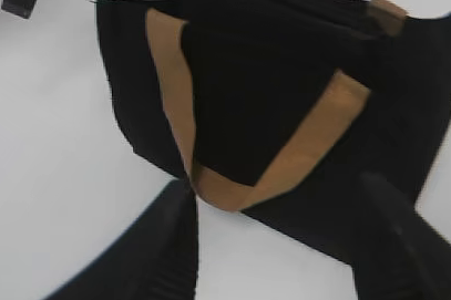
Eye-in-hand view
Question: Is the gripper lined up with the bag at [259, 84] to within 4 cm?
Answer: No

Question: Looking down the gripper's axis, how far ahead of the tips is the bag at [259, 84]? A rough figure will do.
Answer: ~9 in

